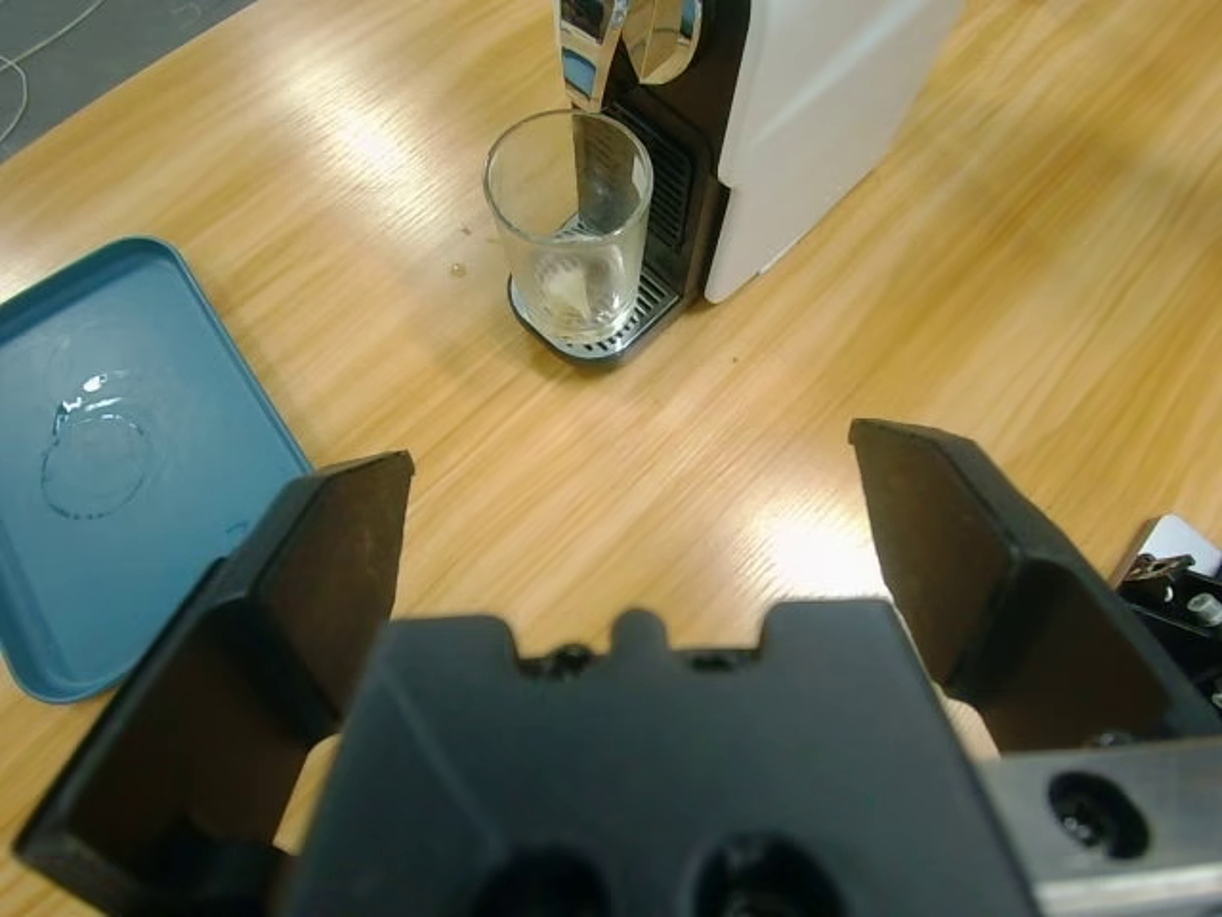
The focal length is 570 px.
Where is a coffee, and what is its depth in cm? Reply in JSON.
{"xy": [569, 291], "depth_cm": 27.3}
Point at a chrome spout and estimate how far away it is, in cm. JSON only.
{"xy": [667, 46], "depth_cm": 19.7}
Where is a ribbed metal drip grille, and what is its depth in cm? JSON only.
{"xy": [653, 298], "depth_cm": 32.4}
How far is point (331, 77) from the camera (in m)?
0.388
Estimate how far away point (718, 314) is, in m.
0.352
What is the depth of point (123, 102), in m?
0.375
